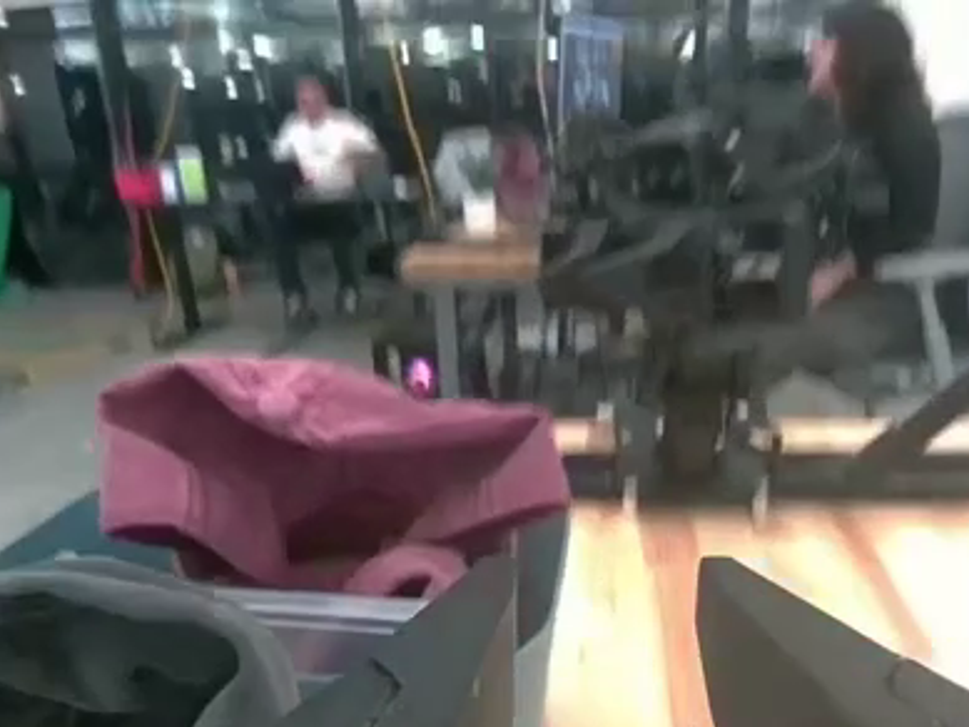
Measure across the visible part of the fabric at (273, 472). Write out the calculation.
True span ~ 18.7 cm
Edges: (106, 461), (568, 494)
Apparent span = sqrt((568 - 106)**2 + (494 - 461)**2) = 463 px
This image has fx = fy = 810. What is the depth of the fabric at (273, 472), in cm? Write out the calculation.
Distance from the camera = focal length * true span / apparent span = 810 * 18.7 / 463 = 32.7 cm
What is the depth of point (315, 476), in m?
0.350
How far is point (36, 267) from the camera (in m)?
4.479
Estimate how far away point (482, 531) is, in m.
0.324
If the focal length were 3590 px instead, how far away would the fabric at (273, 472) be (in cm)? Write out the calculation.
Distance from the camera = focal length * true span / apparent span = 3590 * 18.7 / 463 = 145.0 cm
